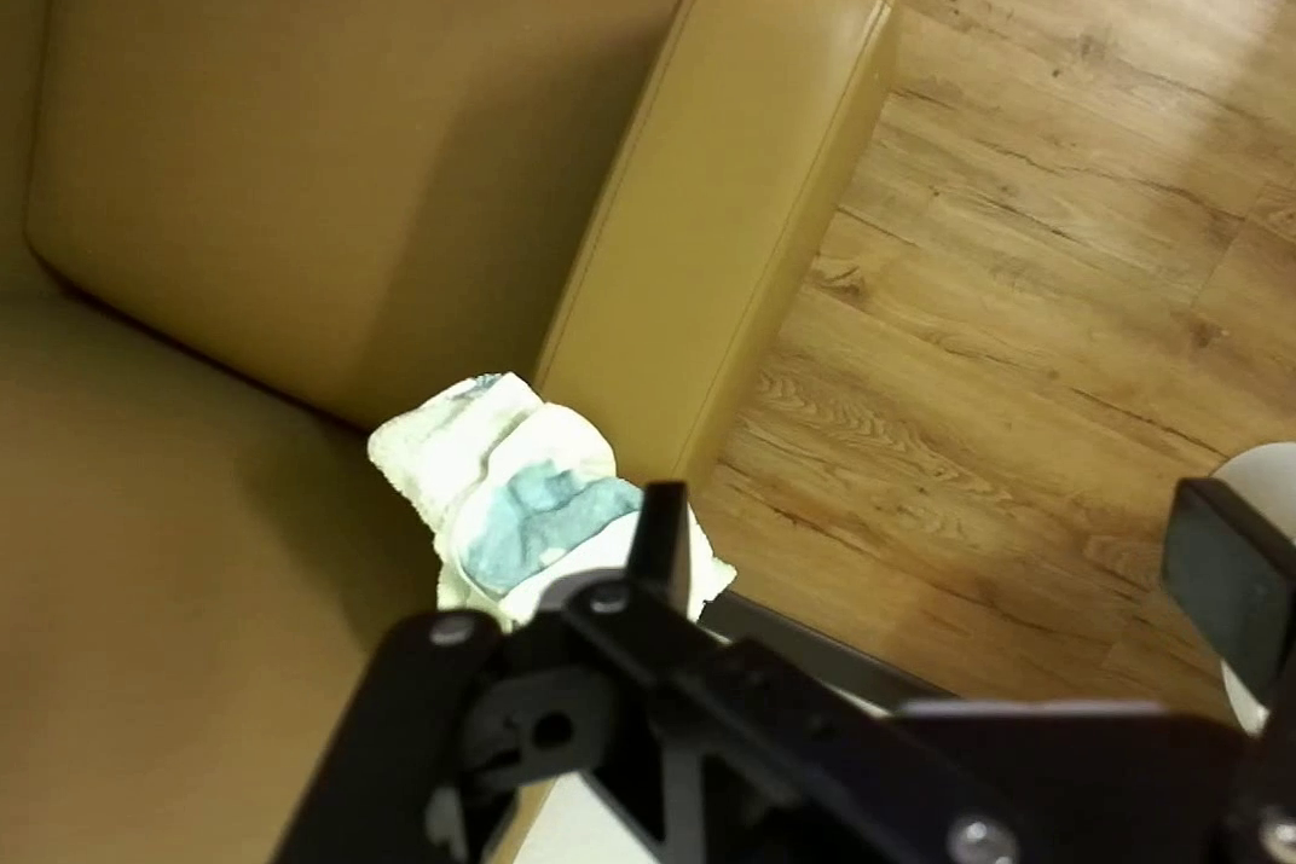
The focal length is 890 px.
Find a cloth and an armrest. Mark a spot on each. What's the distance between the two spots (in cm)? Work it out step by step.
Cloth: pixel (492, 457), depth ≈ 49.2 cm
Armrest: pixel (771, 74), depth ≈ 45.6 cm
Gap in the image plane ≈ 25.1 cm
Depth gap = 49.2 − 45.6 = 3.6 cm
Distance = √(gap in the image plane² + depth gap²) = √(25.1² + 3.6²) = 25.4 cm
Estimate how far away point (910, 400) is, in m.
1.21
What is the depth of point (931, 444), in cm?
122.4
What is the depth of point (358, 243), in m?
0.74
